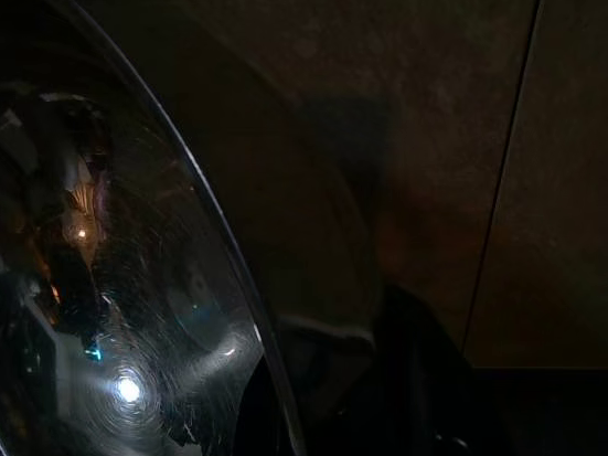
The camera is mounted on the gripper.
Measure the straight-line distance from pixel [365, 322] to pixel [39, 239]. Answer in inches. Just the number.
5.4
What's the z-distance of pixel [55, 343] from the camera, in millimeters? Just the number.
174
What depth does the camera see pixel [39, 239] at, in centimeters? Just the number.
16.1
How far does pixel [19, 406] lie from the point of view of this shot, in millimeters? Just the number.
173
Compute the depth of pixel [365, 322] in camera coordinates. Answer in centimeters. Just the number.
7.3
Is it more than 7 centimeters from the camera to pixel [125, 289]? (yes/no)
yes
